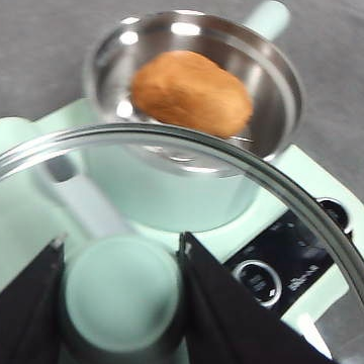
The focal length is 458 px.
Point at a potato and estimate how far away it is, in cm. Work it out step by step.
Pixel: (192, 92)
Edges: (134, 76), (252, 106)
Size in the image = √((252 - 134)² + (106 - 76)²) = 122 px
Physical size ≈ 9.1 cm
Depth = focal length × physical size / size in the image = 458 × 9.1 / 122 = 34.2 cm
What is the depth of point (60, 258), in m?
0.115
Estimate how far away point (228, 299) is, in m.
0.097
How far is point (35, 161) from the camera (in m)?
0.164
